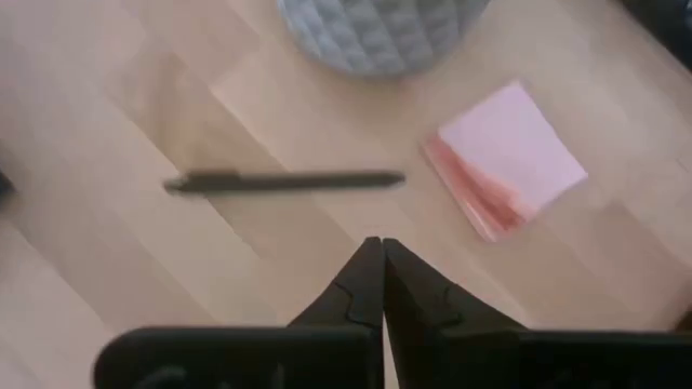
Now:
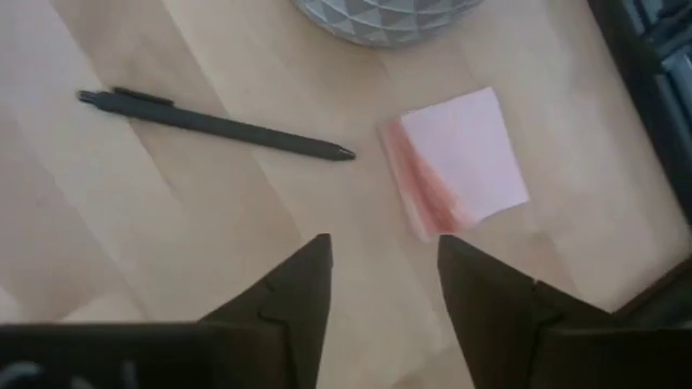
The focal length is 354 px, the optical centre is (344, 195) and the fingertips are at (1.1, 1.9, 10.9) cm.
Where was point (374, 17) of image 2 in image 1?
[392, 53]
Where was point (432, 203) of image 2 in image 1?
[489, 203]
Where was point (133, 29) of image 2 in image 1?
[193, 119]
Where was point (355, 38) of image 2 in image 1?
[379, 75]
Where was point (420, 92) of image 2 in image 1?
[450, 104]
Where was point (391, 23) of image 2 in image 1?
[408, 52]
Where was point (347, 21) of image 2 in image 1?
[370, 64]
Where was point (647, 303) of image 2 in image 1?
out of view
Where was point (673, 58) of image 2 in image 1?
out of view
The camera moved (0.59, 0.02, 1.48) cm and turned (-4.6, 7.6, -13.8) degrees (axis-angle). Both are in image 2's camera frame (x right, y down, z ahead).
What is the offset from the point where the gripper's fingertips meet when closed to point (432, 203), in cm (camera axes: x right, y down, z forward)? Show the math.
Match in image 1: (489, 203)
Lens distortion: small
Corrected for the turn = (489, 203) rotated by (4.6, -7.6, 13.8) degrees = (434, 202)
Parallax in x = 434 - 432 = 2 px, too small to triangulate
Estimated depth ≈ 21.2 cm
Right of the camera = (x - centre x) · depth / focal length = (432 - 344) · 21.2 / 354 = 5.3 cm
Down from the camera = (y - centre y) · depth / focal length = (203 - 195) · 21.2 / 354 = 0.5 cm
Offset = (right, down, depth) - fingertips = (5.3, 0.5, 21.2) - (1.1, 1.9, 10.9) = (4.2, -1.4, 10.3) cm
Would the fingertips close on that exact spot? no
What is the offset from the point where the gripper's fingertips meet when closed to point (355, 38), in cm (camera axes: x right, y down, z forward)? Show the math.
Match in image 1: (379, 75)
Lens distortion: small, but the shift is too small to rely on once the turn is undone
Estimated depth ≈ 19.4 cm
Right of the camera = (x - centre x) · depth / focal length = (355 - 344) · 19.4 / 354 = 0.6 cm
Down from the camera = (y - centre y) · depth / focal length = (38 - 195) · 19.4 / 354 = -8.6 cm
Offset = (right, down, depth) - fingertips = (0.6, -8.6, 19.4) - (1.1, 1.9, 10.9) = (-0.5, -10.5, 8.5) cm
Would the fingertips close on that exact spot? no
